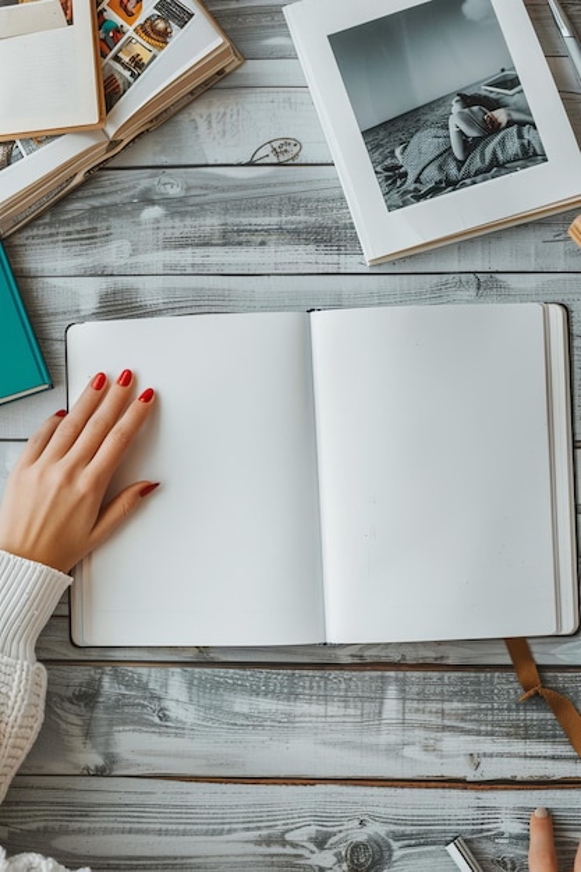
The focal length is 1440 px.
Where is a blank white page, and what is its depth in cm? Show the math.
Location: (435, 471)
Edges: (424, 307), (443, 638)
Span in the image = sqrt((443 - 424)^2 + (638 - 307)^2) = 332 px
True span: about 20.2 cm
Distance = focal length * true span / span in the image = 1440 * 20.2 / 332 = 87.6 cm
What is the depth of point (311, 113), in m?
0.911
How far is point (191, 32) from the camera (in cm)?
89.0
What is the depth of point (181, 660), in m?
0.900
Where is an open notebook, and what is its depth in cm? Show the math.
Location: (339, 479)
Edges: (117, 484), (569, 458)
Span in the image = sqrt((569 - 117)^2 + (484 - 458)^2) = 453 px
True span: about 27.6 cm
Distance = focal length * true span / span in the image = 1440 * 27.6 / 453 = 87.7 cm
